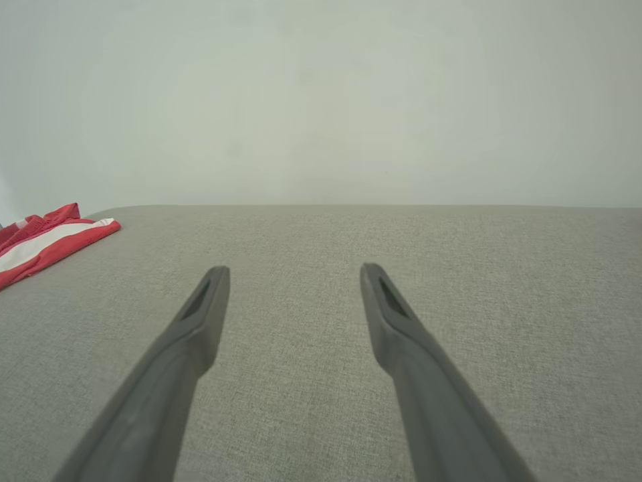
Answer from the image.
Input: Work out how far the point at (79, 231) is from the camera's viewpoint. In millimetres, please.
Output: 448 mm
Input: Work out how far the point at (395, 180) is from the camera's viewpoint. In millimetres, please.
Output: 572 mm
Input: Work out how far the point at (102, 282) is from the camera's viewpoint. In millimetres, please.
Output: 346 mm
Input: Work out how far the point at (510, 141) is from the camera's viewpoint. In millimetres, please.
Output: 494 mm
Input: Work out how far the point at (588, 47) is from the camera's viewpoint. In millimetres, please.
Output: 421 mm
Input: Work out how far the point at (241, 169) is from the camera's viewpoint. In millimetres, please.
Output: 655 mm
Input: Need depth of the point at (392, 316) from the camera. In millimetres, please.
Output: 89 mm
